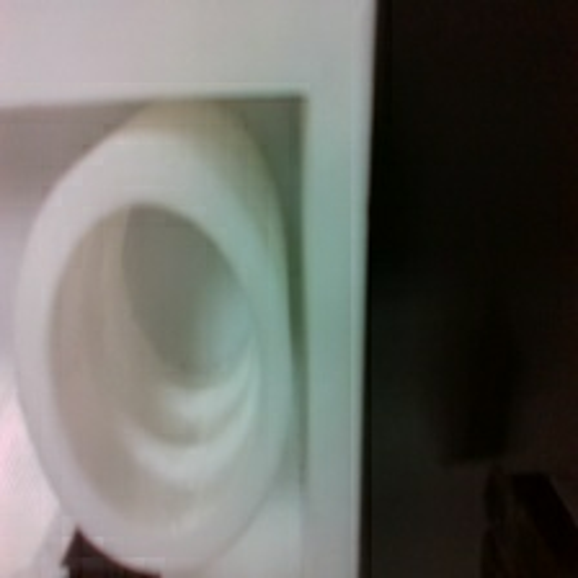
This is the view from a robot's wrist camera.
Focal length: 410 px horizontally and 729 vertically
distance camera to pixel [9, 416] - 0.078 metres
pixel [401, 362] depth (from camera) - 0.079 metres
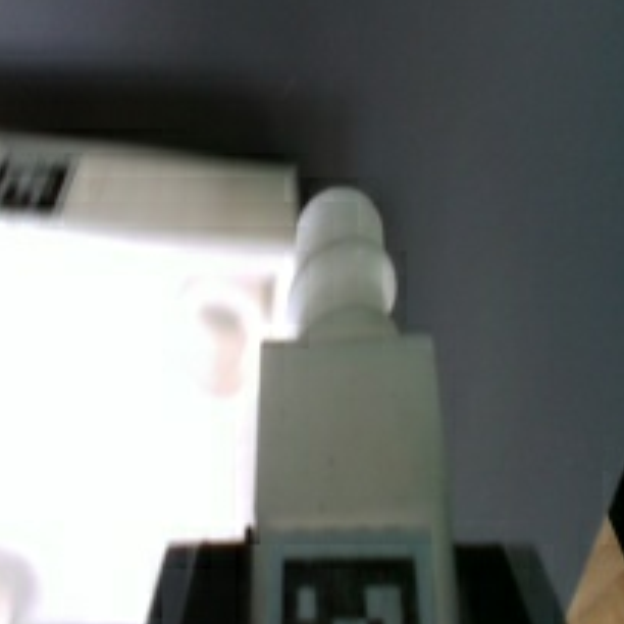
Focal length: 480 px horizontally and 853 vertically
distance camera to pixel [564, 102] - 0.180 metres
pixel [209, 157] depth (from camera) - 0.176 metres
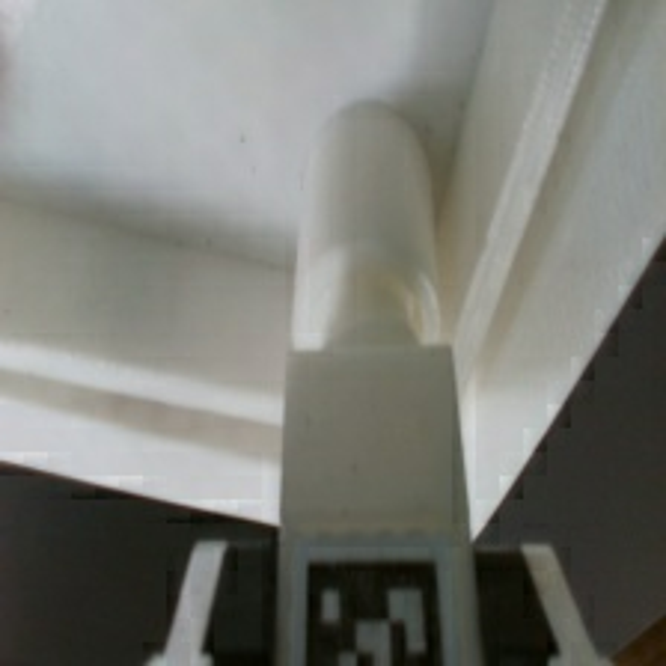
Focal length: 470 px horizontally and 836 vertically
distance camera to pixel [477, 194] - 0.105 metres
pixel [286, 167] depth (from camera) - 0.122 metres
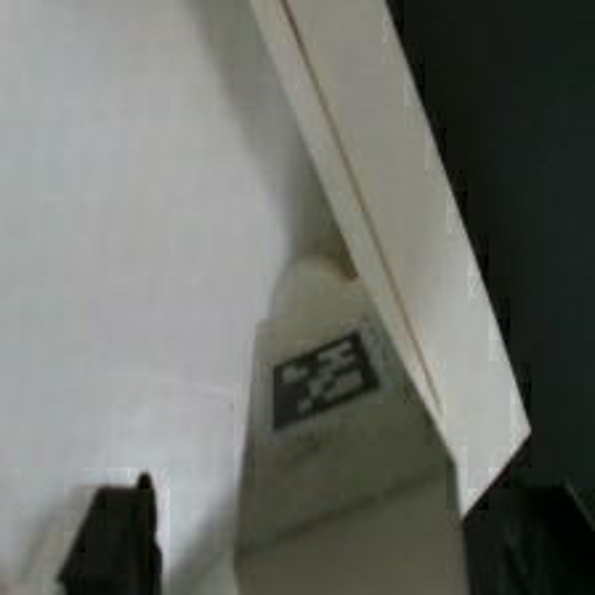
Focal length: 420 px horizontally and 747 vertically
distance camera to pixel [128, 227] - 0.139 metres
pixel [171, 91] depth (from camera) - 0.134 metres
